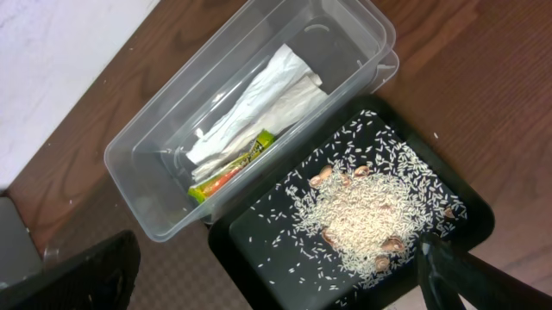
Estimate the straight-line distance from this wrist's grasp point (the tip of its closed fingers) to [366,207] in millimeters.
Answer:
259

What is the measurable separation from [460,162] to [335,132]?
0.456 ft

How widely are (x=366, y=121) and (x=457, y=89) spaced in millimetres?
101

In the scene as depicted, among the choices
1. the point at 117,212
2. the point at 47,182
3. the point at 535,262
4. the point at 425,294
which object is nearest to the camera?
the point at 425,294

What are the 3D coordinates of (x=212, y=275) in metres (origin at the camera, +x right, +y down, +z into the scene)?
(-0.084, 0.169, 0.387)

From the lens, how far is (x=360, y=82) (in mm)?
294

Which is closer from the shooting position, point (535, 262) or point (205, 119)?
point (535, 262)

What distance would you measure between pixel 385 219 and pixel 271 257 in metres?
0.151

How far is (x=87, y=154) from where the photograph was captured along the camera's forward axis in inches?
18.51

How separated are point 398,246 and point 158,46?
43.6cm

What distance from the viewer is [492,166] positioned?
0.293 meters

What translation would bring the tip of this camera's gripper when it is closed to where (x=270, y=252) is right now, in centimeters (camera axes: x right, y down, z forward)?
(-0.4, 9.4, 26.9)

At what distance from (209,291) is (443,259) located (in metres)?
0.374

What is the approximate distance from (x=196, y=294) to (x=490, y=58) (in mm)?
466

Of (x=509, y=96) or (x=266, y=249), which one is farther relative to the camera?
(x=266, y=249)

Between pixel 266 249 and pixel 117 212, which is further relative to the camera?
pixel 117 212

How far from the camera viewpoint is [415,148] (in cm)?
31.5

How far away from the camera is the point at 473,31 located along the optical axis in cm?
30.2

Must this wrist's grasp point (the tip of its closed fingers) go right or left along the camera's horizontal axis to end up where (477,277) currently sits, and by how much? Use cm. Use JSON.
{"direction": "right", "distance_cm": 5.0}

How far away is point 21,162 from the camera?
1.655ft

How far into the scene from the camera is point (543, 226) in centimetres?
27.9

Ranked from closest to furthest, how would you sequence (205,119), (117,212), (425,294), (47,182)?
1. (425,294)
2. (205,119)
3. (117,212)
4. (47,182)

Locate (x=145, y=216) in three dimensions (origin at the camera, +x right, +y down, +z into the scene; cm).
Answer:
(-14.1, 6.9, 30.6)

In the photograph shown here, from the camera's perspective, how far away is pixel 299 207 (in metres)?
0.353

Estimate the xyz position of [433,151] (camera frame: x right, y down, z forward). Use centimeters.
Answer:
(17.6, -0.3, 30.6)

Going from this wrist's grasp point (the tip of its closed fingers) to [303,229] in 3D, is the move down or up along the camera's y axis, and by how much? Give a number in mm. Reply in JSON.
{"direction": "down", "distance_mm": 60}

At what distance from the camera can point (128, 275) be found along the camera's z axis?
89mm
